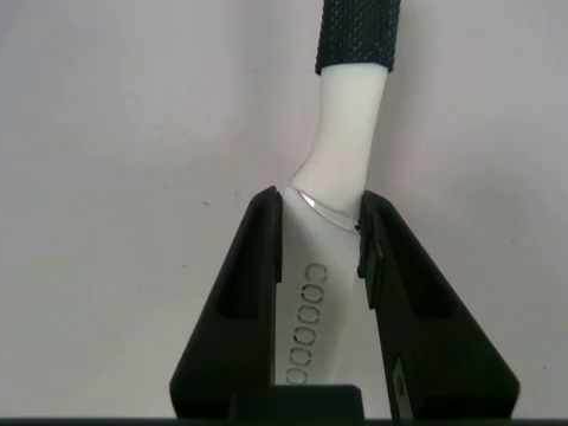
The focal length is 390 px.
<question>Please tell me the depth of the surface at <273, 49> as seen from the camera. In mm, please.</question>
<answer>153</answer>
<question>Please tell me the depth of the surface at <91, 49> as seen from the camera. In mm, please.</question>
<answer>155</answer>
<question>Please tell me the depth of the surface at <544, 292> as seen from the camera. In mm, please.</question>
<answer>146</answer>
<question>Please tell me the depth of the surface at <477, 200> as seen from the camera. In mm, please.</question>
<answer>145</answer>
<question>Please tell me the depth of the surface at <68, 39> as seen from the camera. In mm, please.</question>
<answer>155</answer>
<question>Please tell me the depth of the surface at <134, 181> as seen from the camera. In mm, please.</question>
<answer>152</answer>
